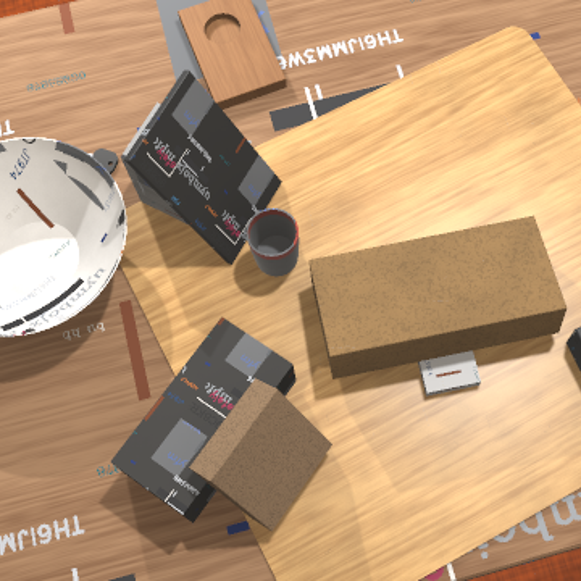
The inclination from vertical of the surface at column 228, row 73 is 90°.
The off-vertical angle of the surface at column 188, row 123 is 30°.
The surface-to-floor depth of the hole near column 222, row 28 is 7 millimeters.
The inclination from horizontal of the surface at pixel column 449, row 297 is 8°.
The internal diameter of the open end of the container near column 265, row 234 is 35 millimeters.
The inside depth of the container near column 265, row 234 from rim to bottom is 41 millimeters.
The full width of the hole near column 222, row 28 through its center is 30 millimeters.
